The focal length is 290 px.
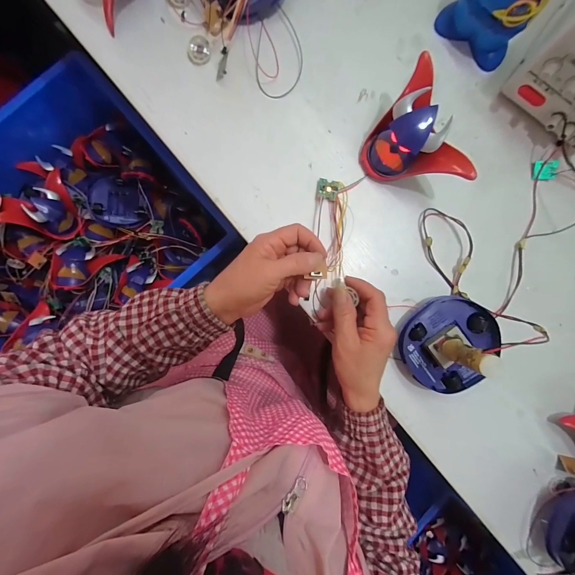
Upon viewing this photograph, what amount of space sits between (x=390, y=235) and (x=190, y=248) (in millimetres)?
375

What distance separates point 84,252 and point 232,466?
0.513 metres

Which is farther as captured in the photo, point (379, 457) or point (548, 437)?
point (548, 437)

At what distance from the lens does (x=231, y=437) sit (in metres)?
0.216

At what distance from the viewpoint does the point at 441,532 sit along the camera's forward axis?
664 mm

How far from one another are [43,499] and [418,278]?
1.204ft

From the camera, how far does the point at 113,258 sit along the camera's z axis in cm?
55.3

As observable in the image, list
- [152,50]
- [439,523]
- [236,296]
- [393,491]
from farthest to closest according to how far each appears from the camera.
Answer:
[439,523], [152,50], [393,491], [236,296]

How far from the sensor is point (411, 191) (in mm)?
354

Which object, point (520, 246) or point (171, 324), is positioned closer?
point (171, 324)

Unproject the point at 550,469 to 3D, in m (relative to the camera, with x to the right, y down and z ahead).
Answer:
(0.331, 0.229, 0.361)

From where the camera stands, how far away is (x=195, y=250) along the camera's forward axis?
561mm

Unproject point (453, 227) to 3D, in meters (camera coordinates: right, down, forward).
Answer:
(0.207, -0.075, 0.356)

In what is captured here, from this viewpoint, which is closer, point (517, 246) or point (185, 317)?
point (185, 317)

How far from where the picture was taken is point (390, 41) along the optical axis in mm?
354

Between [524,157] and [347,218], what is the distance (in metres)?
0.234

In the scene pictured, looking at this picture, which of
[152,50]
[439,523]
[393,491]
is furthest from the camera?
[439,523]

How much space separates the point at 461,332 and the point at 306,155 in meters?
0.279

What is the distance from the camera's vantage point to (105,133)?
0.525m

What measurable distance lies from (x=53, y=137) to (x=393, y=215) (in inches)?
25.46

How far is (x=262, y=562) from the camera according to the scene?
0.595ft

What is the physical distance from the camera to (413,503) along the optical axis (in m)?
0.567

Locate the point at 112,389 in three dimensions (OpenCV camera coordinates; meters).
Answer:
(-0.175, 0.102, 0.287)
